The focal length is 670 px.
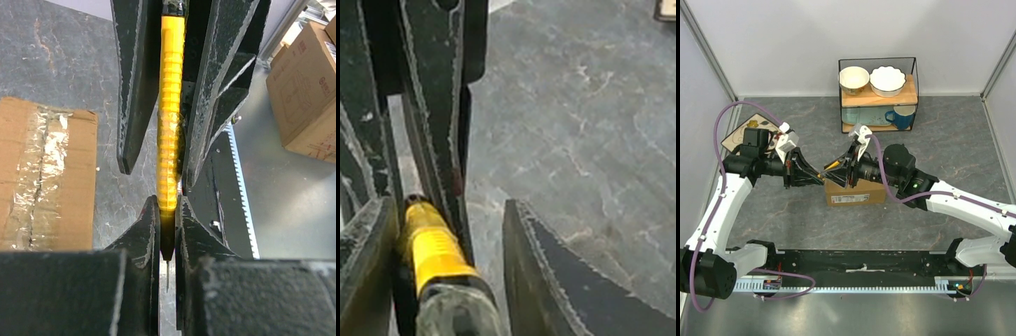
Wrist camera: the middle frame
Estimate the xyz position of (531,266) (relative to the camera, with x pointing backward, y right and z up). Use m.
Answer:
(-0.105, 0.003, -0.015)

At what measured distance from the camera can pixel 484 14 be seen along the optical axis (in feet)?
0.67

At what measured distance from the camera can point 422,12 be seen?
0.526 feet

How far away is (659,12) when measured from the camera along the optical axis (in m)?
0.56

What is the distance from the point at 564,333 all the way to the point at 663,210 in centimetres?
41.4

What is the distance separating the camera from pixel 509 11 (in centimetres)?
65.6

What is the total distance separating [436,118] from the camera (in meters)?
0.17

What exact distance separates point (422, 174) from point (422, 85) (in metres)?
0.03

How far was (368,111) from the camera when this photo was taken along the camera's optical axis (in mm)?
162

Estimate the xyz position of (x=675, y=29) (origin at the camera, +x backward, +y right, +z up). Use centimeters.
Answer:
(-57.5, 14.2, 11.9)

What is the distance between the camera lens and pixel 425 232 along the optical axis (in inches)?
5.03

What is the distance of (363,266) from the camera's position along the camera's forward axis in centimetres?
10.4

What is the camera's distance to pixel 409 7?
0.16m

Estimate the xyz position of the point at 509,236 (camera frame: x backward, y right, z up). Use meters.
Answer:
(-0.126, 0.000, -0.013)

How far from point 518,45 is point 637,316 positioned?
552 millimetres

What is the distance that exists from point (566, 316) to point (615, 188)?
423 millimetres
